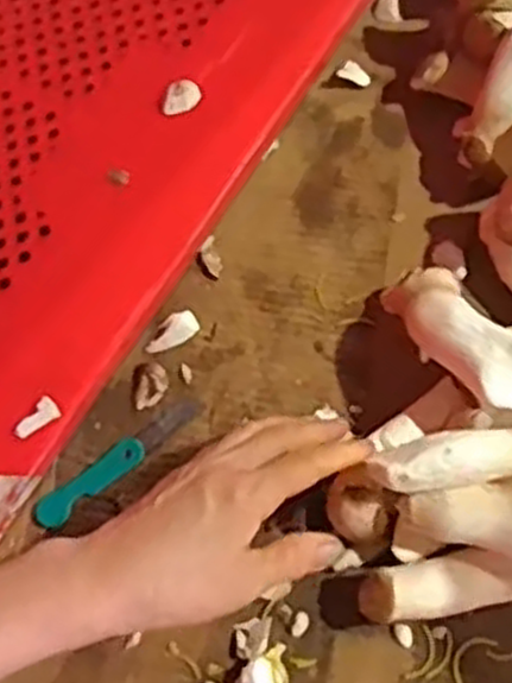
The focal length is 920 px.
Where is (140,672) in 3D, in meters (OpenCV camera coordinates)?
(-0.061, 0.176, 0.519)

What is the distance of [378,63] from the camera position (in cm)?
64.0

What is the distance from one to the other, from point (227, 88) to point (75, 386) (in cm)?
22.4

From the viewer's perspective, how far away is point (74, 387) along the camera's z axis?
1.833ft

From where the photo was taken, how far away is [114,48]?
64.8cm

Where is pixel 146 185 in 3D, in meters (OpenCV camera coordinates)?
(-0.072, -0.104, 0.607)

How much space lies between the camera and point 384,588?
1.615 feet

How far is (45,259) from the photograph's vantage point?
1.967ft

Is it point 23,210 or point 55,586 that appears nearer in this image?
point 55,586

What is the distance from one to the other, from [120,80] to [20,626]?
0.38m

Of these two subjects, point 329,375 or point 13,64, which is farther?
point 13,64

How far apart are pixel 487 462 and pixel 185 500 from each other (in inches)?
5.96

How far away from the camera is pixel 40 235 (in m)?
0.61

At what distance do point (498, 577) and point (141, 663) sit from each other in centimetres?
19.7

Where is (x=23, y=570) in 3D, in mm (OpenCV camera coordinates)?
(-104, 101, 431)

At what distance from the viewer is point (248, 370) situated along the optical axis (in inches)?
22.64

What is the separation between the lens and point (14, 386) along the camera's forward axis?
1.861 feet

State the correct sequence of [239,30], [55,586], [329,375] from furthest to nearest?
[239,30] → [329,375] → [55,586]

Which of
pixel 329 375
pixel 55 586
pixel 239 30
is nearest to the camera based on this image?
pixel 55 586

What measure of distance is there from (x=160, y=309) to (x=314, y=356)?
101mm

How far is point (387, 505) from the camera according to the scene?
506 mm

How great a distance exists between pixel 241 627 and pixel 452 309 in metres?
0.21
